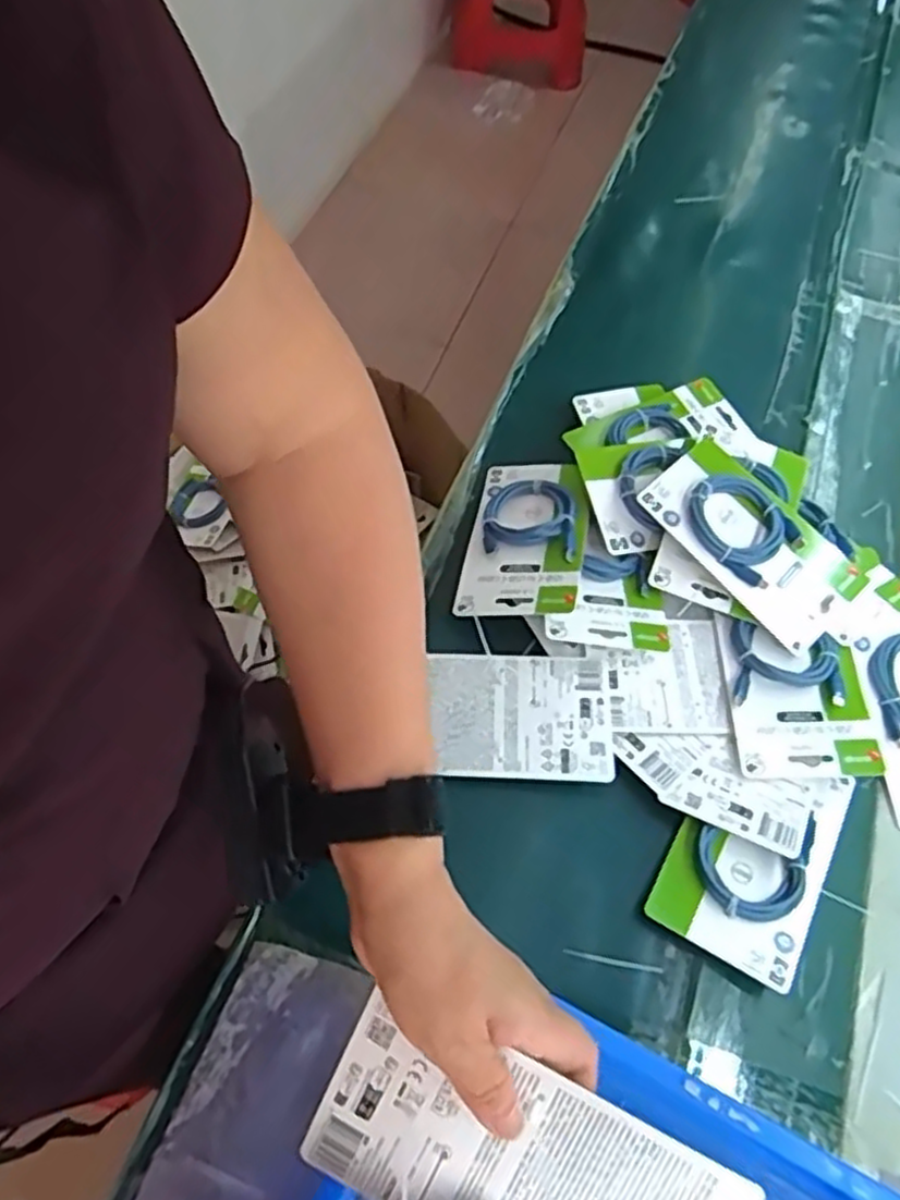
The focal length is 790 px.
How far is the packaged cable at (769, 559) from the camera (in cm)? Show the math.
Opposite edges: (673, 462), (852, 641)
Physical span ≈ 20.7 cm
Apparent span = √((852 - 673)² + (641 - 462)²) = 253 px
Distance from the camera = focal length · physical span / apparent span = 790 · 20.7 / 253 = 64.6 cm
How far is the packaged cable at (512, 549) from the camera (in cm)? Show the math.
Opposite edges: (522, 464), (522, 616)
Physical span ≈ 13.0 cm
Apparent span = 616 - 464 = 152 px
Distance from the camera = focal length · physical span / apparent span = 790 · 13.0 / 152 = 67.6 cm
